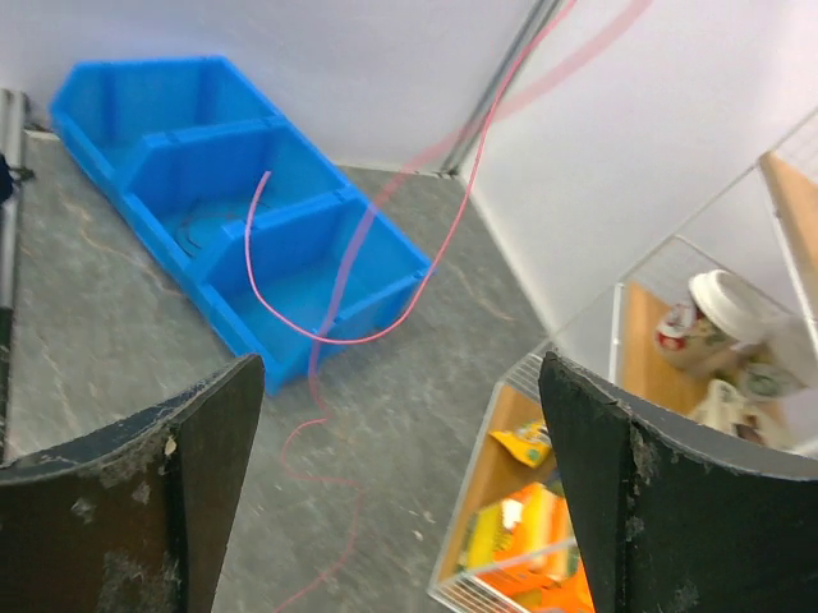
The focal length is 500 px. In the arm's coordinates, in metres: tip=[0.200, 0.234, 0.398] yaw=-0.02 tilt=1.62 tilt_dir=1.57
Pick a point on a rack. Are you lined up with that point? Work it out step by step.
Rack: pixel (620, 341)
Spot straight below the gripper: below the picture
Error right in the picture ≈ 0.286 m
Error up in the picture ≈ 0.198 m
Picture right, in the arm's axes = (cos(yaw), sin(yaw)) = (cos(-0.02), sin(-0.02)) = (1.000, -0.020)
Picture up, in the arm's axes = (-sin(yaw), cos(yaw)) = (0.020, 1.000)
Move = error right × picture right + error up × picture up = 0.286 × (1.000, -0.020) + 0.198 × (0.020, 1.000) = (0.290, 0.192) m
New position = tip + move = (0.200, 0.234) + (0.290, 0.192) = (0.490, 0.426) m
Length of the move = √(0.290² + 0.192²) = 0.348 m
Lined up (within 0.02 m)? 0.348 ≥ 0.02, so no
